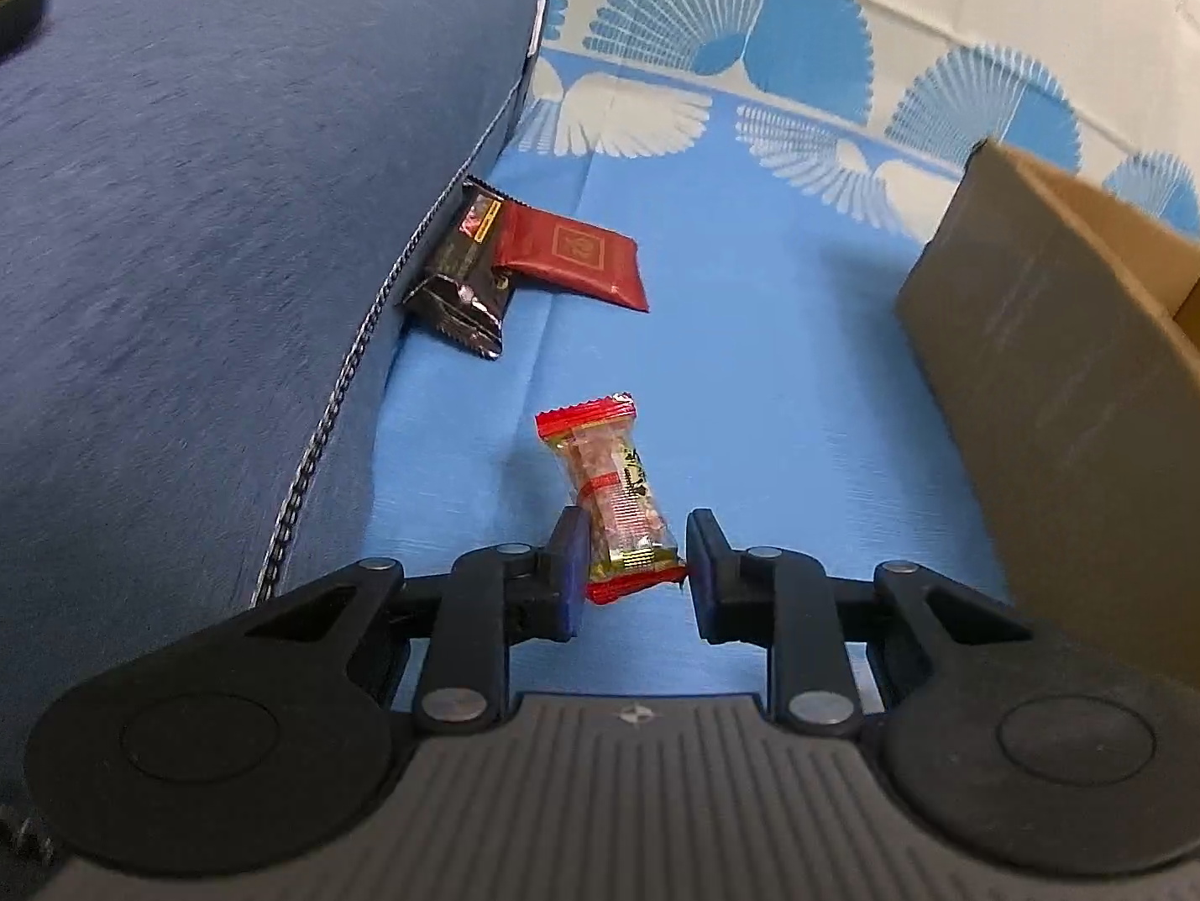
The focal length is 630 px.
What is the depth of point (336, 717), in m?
0.05
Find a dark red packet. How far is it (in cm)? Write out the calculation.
Pixel: (567, 252)
Endpoints: (499, 233), (639, 275)
Size in pixels = √((639 - 499)² + (275 - 233)²) = 146 px
Real size ≈ 7.7 cm
Depth = focal length × real size / size in pixels = 630 × 7.7 / 146 = 33.2 cm
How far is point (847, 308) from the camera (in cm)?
37.3
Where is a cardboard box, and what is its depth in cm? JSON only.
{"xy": [1085, 347], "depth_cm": 21.3}
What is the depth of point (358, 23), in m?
0.18
